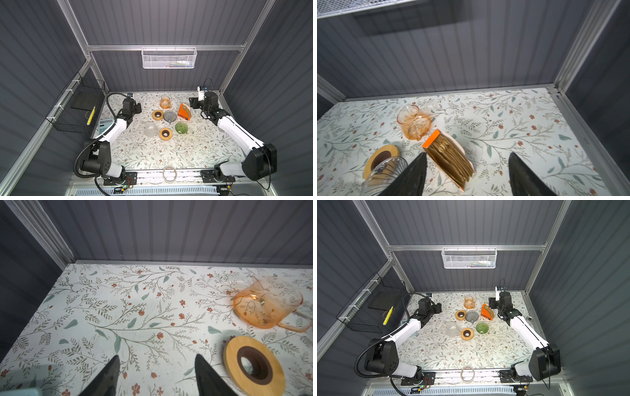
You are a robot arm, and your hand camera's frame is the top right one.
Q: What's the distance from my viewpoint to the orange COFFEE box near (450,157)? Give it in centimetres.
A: 27 centimetres
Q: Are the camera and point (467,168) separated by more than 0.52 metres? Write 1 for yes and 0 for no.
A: 0
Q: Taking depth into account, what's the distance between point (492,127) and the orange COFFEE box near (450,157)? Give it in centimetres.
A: 18 centimetres
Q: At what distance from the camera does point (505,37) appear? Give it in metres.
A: 0.39 metres
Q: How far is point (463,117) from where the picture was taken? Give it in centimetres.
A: 44 centimetres
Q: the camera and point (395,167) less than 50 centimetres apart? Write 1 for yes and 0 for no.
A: 1
